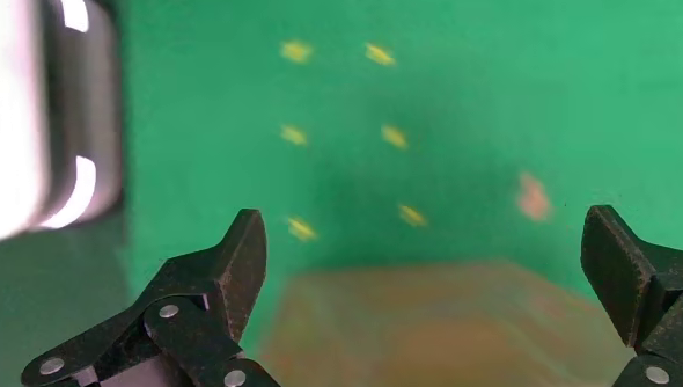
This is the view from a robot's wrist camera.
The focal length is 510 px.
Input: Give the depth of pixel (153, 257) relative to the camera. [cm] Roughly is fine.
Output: 41
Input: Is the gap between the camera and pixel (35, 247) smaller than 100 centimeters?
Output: Yes.
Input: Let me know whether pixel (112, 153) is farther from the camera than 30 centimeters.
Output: Yes.
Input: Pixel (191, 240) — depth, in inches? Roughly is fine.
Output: 16
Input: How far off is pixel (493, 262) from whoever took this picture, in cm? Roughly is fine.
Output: 40
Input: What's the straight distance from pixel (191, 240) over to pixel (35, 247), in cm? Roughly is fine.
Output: 12
